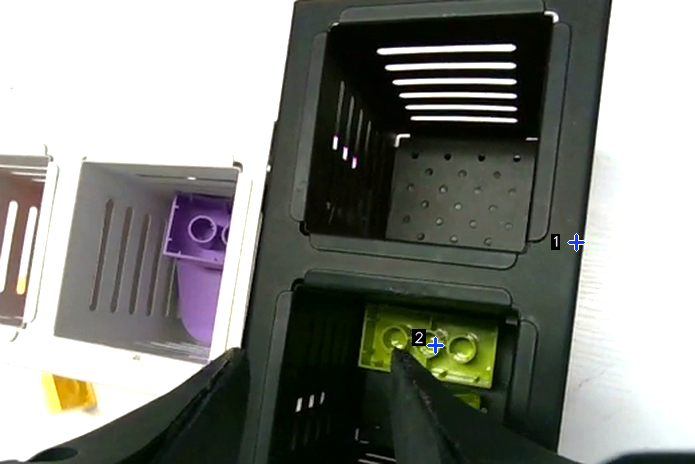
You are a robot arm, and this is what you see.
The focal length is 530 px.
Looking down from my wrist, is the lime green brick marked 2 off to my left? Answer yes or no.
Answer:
no
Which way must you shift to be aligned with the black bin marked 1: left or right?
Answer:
That's right.
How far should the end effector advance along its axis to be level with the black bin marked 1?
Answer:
Around 3 cm forward.
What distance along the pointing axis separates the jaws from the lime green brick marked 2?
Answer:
Estimated 6 cm.
